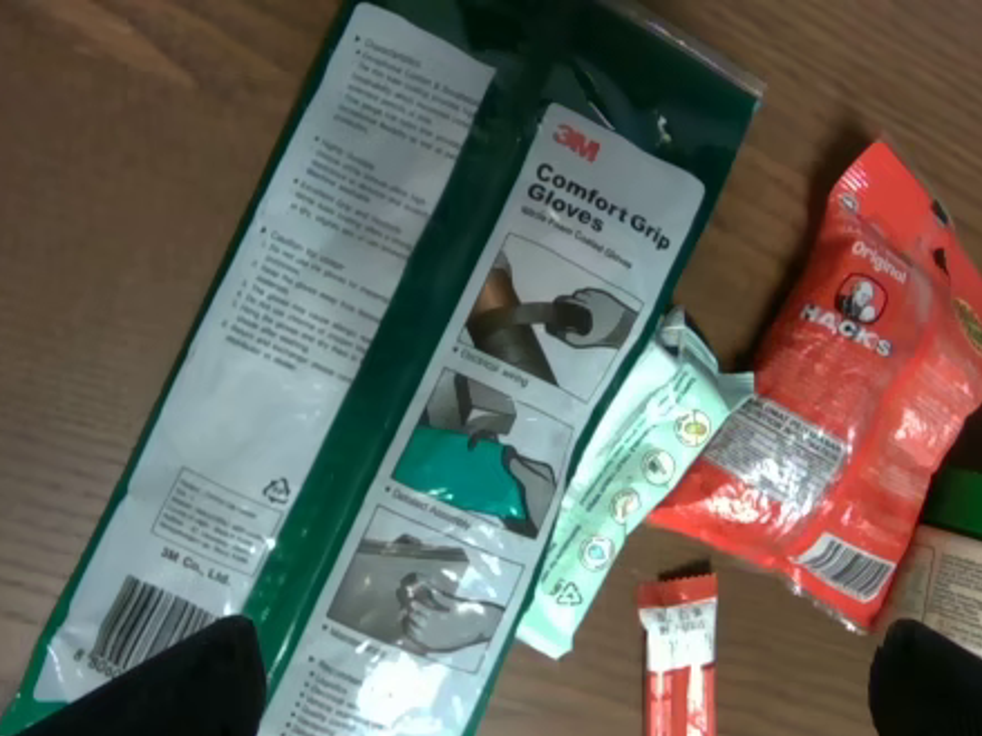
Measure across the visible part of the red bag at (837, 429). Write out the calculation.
True size ≈ 15.6 cm
Opposite edges: (762, 570), (949, 221)
Size in pixels = √((949 − 762)² + (570 − 221)²) = 396 px
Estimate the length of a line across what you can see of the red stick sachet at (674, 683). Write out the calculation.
True size ≈ 2.9 cm
Opposite edges: (643, 683), (714, 683)
Size in pixels = 714 − 643 = 71 px
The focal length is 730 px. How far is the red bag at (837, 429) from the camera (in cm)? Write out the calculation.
Distance from the camera = focal length × true size ÷ size in pixels = 730 × 15.6 ÷ 396 = 28.8 cm
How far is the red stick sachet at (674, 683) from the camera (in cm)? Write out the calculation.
Distance from the camera = focal length × true size ÷ size in pixels = 730 × 2.9 ÷ 71 = 29.8 cm
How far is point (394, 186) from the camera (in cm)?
23.2
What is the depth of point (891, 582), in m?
0.292
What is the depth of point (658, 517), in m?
0.276
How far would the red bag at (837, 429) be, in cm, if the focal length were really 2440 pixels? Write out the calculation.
Distance from the camera = focal length × true size ÷ size in pixels = 2440 × 15.6 ÷ 396 = 96.1 cm
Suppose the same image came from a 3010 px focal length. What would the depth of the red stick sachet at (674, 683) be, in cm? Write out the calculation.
Distance from the camera = focal length × true size ÷ size in pixels = 3010 × 2.9 ÷ 71 = 122.9 cm
